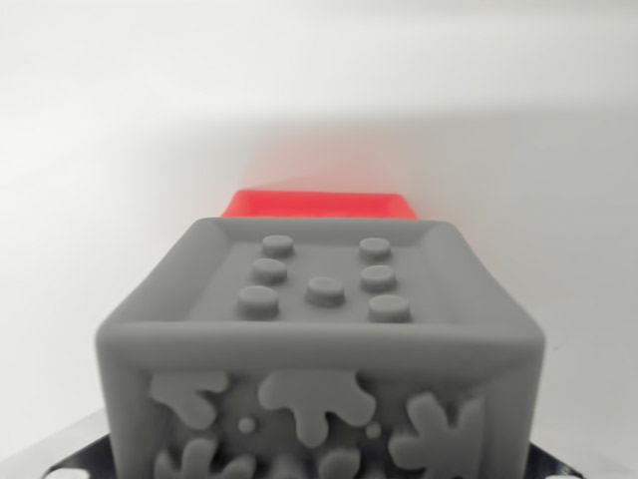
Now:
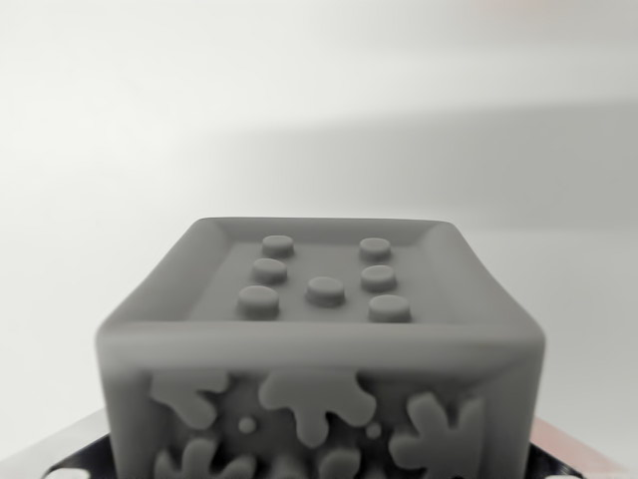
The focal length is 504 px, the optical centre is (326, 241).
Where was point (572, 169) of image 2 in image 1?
out of view
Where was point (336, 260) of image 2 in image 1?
moved
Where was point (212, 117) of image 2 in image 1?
out of view
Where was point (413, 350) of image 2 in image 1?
moved
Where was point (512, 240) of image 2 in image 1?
out of view
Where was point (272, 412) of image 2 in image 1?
moved
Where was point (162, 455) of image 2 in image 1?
moved
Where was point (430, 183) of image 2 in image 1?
out of view
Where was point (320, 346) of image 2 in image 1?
moved
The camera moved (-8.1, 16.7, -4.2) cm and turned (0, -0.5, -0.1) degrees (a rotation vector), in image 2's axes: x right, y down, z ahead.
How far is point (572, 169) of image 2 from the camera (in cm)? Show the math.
In image 1: out of view, so can't triangulate
Estimated depth ~ 24.9 cm
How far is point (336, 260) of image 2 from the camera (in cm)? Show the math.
In image 1: it moved, so can't triangulate
Estimated depth ~ 9.4 cm
